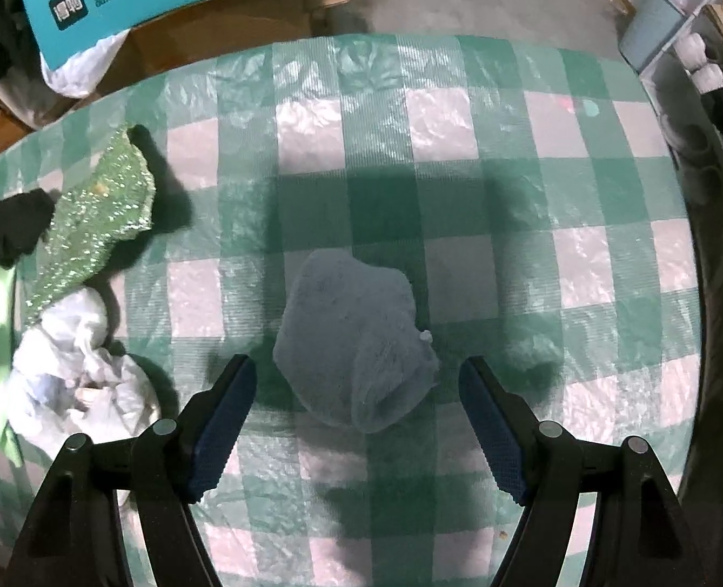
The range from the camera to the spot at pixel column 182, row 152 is 13 cm.
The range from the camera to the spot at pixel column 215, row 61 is 12 cm.
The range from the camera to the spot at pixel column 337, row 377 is 11 cm.
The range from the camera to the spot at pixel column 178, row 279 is 14 cm.
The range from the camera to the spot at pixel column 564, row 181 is 13 cm.
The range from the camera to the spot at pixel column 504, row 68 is 12 cm.
